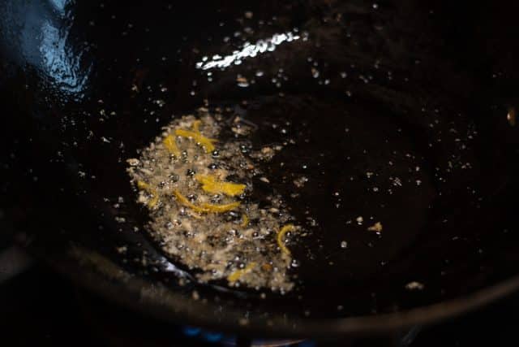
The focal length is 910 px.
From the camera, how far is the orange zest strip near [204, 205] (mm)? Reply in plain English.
Roughly 444 mm.

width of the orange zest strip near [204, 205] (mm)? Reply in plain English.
Something like 4 mm.

